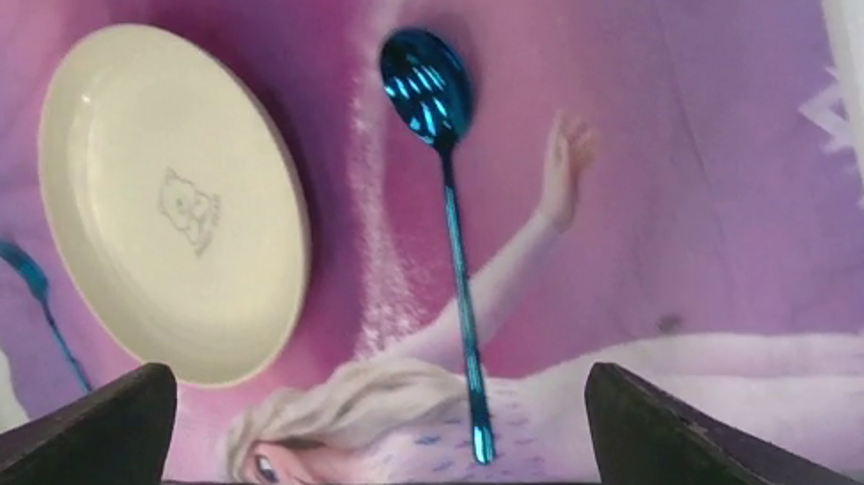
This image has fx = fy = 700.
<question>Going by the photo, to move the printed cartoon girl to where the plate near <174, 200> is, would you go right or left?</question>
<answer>left</answer>
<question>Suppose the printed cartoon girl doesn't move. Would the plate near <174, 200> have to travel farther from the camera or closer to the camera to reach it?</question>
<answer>closer</answer>
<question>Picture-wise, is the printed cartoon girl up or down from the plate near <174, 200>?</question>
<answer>down</answer>
